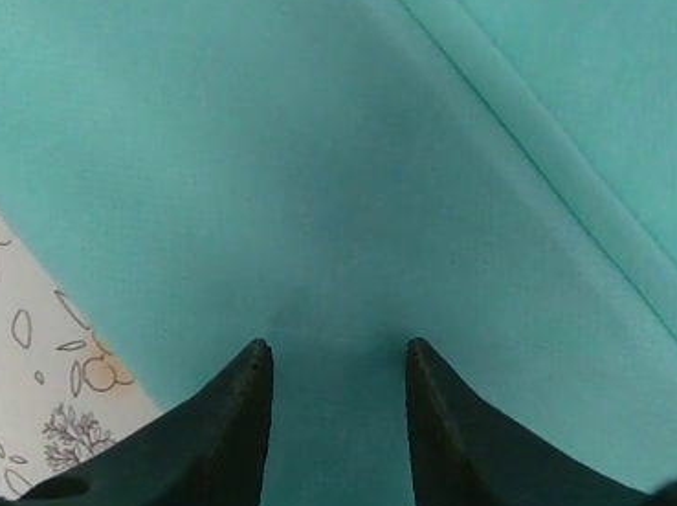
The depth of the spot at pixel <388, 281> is 15 centimetres.
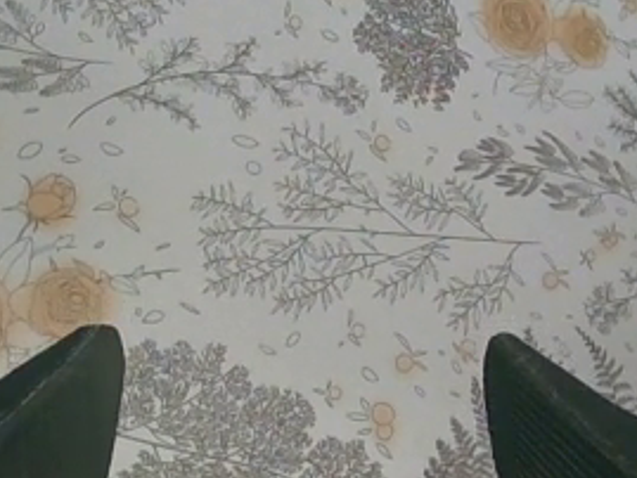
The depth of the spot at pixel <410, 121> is 42 centimetres.
